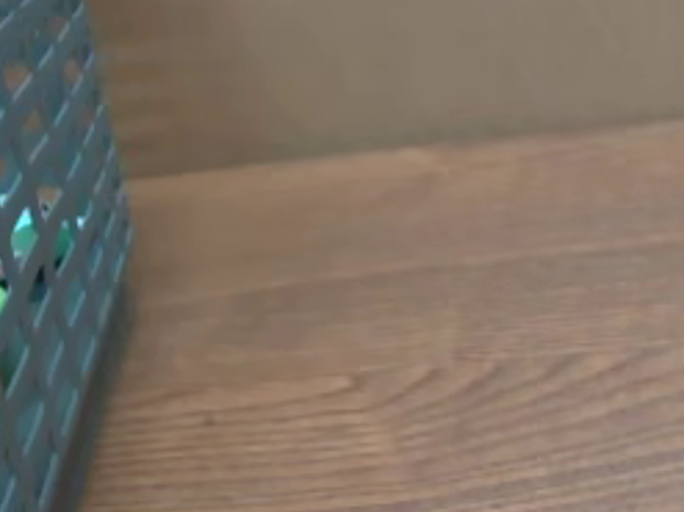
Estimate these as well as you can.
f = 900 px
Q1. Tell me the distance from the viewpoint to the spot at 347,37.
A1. 61.3 centimetres

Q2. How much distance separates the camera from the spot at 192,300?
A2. 50.3 centimetres

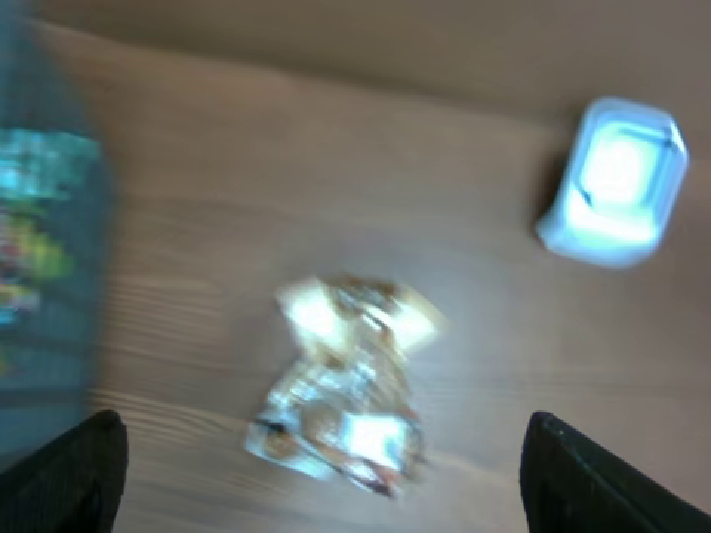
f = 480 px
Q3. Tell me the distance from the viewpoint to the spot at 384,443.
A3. 41.6 centimetres

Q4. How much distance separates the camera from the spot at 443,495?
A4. 45.6 centimetres

